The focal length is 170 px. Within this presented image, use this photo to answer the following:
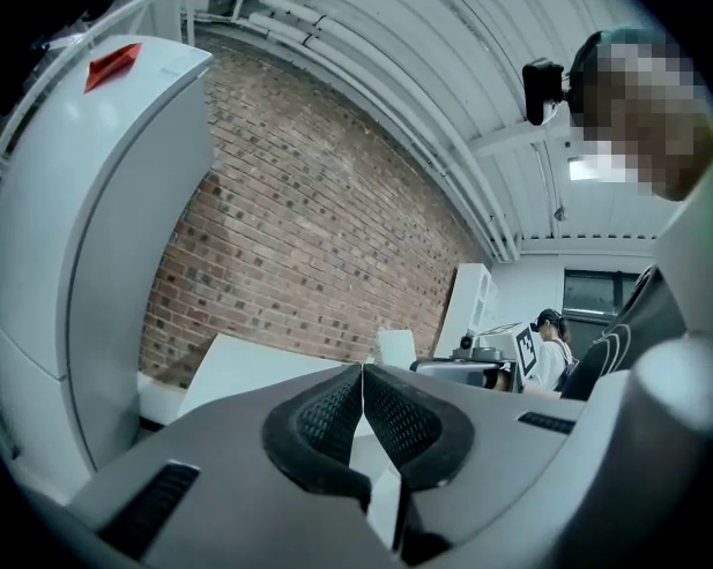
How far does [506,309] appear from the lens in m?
2.227

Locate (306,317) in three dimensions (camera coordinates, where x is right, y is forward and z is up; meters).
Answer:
(-0.304, 1.035, -0.205)

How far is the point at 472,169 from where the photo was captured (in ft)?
4.042

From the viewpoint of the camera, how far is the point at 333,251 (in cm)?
109.3

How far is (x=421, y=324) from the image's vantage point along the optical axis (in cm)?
162.2

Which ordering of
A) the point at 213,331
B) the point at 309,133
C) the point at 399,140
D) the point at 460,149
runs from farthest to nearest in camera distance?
1. the point at 399,140
2. the point at 460,149
3. the point at 309,133
4. the point at 213,331

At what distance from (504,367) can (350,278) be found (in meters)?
1.048

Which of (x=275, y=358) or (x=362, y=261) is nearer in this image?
(x=275, y=358)

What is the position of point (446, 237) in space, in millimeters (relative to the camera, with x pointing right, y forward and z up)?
(1005, 1765, 529)

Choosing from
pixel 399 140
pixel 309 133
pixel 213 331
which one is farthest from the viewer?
pixel 399 140

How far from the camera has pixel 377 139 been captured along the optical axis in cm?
119.9

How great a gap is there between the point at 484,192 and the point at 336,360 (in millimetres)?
2108

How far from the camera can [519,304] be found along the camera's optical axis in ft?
6.922

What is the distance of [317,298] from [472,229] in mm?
2346

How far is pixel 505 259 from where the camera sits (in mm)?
2322

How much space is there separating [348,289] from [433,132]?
5.367ft

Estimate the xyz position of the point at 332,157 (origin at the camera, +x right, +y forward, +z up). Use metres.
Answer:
(-0.171, 1.022, 0.867)

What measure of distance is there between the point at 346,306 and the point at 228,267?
2.444ft

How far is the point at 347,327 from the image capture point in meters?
1.189

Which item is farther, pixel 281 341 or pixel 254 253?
pixel 281 341

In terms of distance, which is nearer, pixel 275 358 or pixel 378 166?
pixel 275 358

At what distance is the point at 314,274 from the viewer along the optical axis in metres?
1.041

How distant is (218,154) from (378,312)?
1.468m
